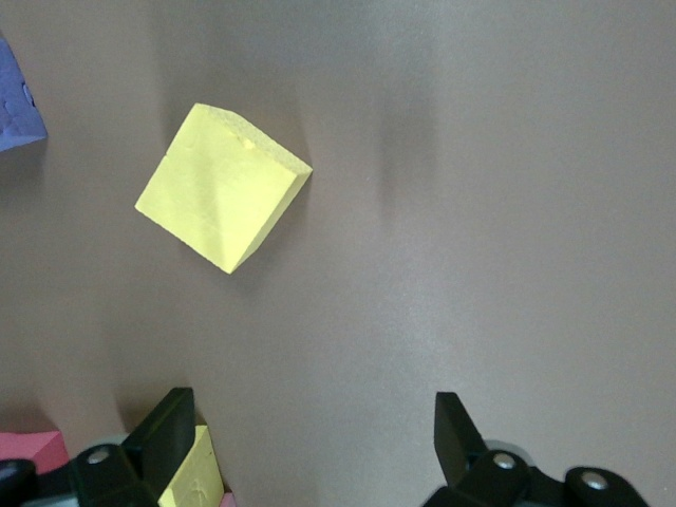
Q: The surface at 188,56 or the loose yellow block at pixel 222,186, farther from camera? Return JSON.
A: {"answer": "surface at 188,56"}
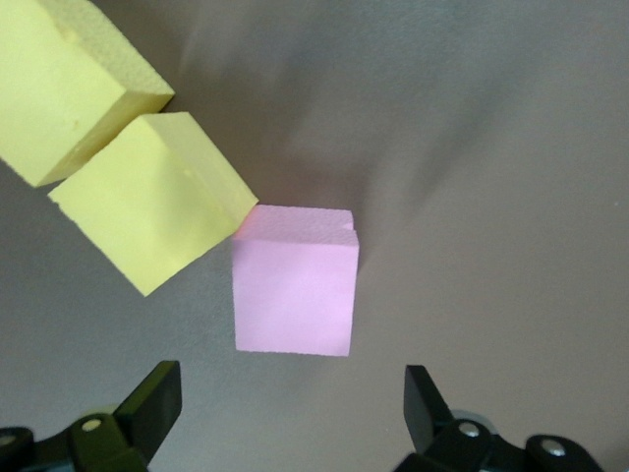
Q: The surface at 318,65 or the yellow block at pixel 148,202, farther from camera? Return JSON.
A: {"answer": "surface at 318,65"}
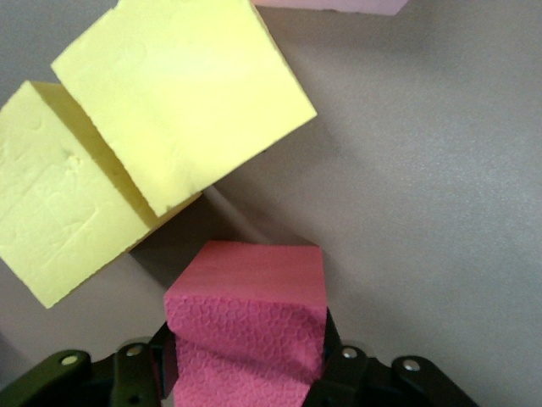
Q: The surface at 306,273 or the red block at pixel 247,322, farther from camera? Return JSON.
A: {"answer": "surface at 306,273"}
